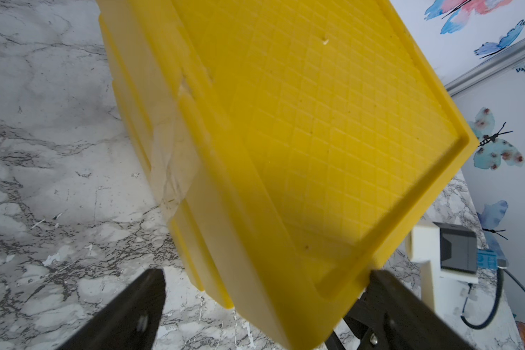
For the fingers to line up with the marble, the hand should shift 209 millimeters left.
Looking down the gripper's axis, the fingertips are behind the marble by 105 millimeters.
